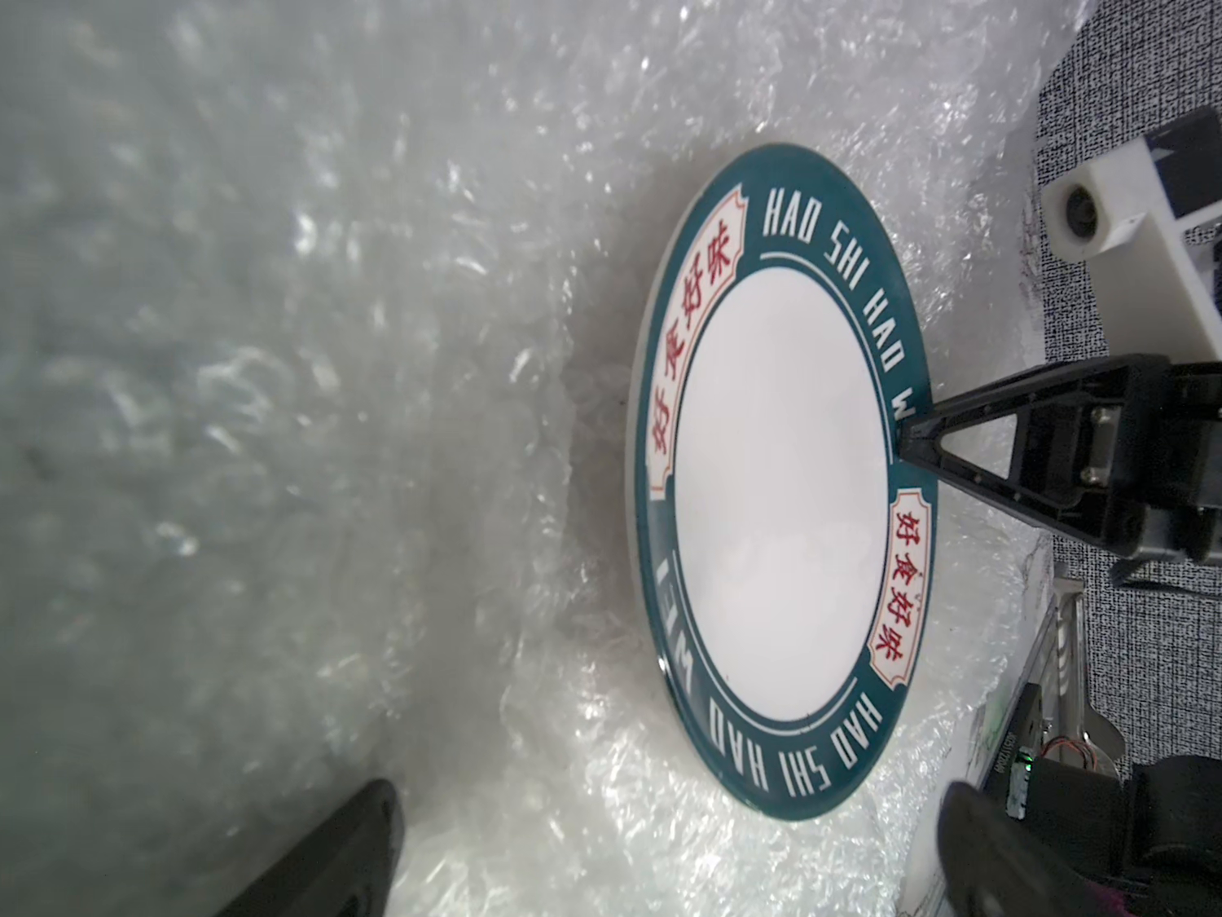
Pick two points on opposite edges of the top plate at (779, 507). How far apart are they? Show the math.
Actual size ≈ 16.6 cm
Opposite edges: (759, 148), (803, 818)
Apparent size = √((803 - 759)² + (818 - 148)²) = 671 px
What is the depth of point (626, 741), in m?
0.133
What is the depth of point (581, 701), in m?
0.122
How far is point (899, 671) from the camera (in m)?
0.221
